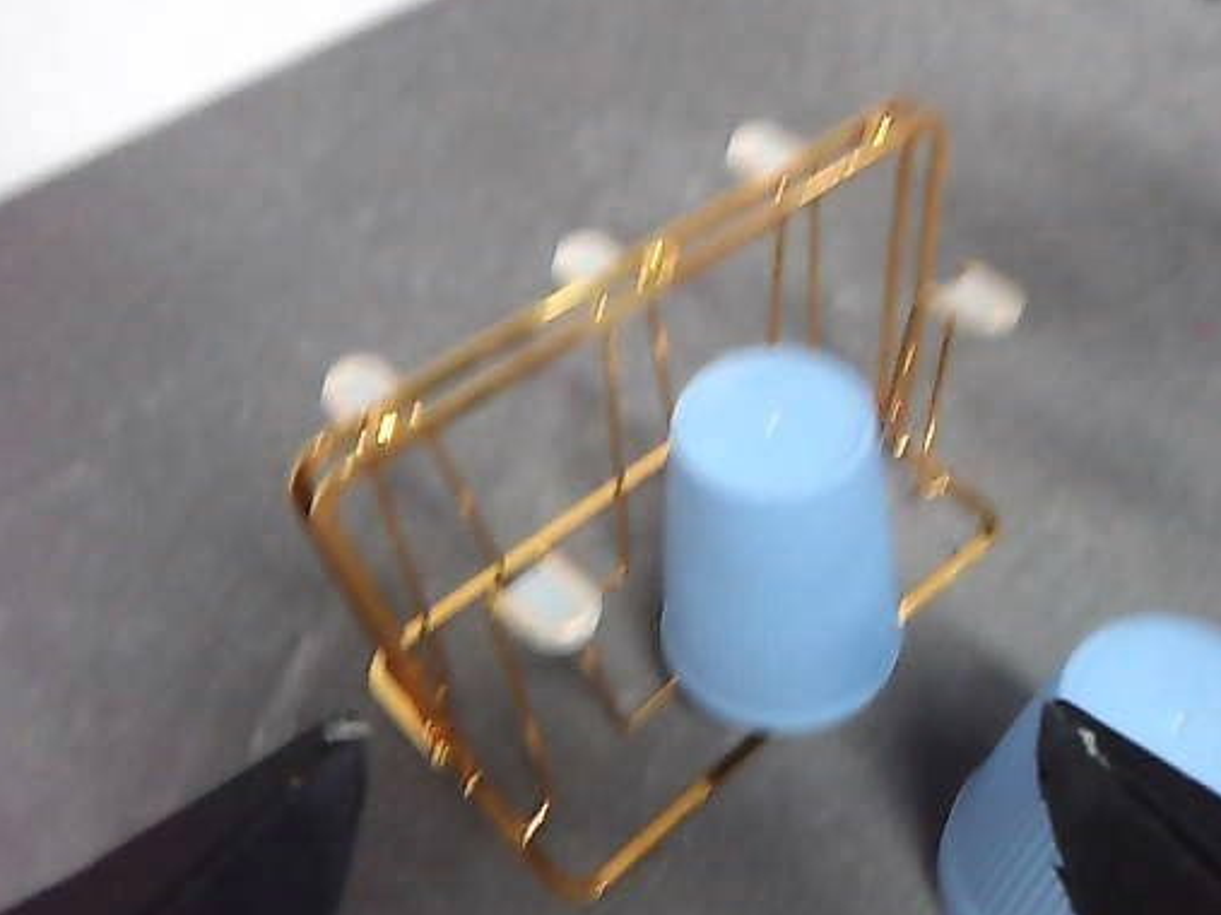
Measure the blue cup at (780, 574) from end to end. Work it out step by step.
Physical size ~ 12.1 cm
Edge pixels: (780, 345), (780, 730)
Size in the image = 730 - 345 = 385 px
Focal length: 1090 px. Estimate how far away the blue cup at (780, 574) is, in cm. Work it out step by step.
Depth = focal length * physical size / size in the image = 1090 * 12.1 / 385 = 34.3 cm
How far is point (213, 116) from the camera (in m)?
0.645
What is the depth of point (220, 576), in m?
0.450
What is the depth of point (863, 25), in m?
0.684
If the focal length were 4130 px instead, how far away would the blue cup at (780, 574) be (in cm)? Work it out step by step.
Depth = focal length * physical size / size in the image = 4130 * 12.1 / 385 = 129.8 cm
